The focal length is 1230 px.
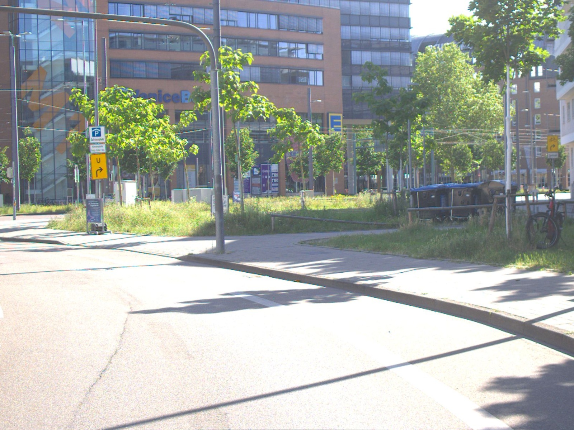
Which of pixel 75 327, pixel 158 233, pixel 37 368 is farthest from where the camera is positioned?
pixel 158 233

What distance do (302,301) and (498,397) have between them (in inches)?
317

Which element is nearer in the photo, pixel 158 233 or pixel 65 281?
pixel 65 281

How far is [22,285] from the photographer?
20565mm

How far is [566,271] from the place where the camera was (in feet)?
59.6

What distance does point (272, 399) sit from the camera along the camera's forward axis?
8986mm

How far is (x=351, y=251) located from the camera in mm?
26126

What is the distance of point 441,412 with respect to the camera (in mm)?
8367

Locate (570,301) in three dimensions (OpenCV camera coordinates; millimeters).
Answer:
(3235, 984, 14055)

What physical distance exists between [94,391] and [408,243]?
17.3 m

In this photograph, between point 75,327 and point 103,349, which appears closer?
point 103,349

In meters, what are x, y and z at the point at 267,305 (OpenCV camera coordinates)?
(-0.26, 1.21, 16.45)

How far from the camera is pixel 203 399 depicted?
8.99 m

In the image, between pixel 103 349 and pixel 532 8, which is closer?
pixel 103 349

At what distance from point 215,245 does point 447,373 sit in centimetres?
2192

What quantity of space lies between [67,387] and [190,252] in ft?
68.0

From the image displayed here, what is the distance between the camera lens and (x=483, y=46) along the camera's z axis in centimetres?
2384

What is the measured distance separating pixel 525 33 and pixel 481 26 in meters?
0.85

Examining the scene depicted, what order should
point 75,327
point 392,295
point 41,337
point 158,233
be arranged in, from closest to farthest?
1. point 41,337
2. point 75,327
3. point 392,295
4. point 158,233

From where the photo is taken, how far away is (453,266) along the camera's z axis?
2052cm

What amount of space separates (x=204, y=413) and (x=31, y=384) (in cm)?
194

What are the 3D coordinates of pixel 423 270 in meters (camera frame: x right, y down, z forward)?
(2.24, 0.91, 20.23)

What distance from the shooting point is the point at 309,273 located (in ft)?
70.7
